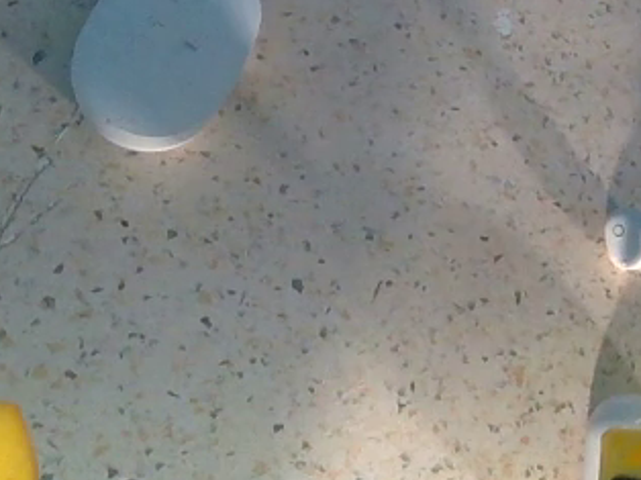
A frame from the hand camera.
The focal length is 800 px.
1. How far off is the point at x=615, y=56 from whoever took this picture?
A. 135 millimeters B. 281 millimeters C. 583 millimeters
B. 281 millimeters
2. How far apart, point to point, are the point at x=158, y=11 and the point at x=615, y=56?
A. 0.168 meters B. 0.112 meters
A. 0.168 meters
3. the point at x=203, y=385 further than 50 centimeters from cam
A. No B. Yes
A. No
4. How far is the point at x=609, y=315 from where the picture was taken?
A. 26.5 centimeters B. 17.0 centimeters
A. 26.5 centimeters
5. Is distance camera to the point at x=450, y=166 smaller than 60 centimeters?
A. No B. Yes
B. Yes
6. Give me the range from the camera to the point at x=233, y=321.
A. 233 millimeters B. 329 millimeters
A. 233 millimeters
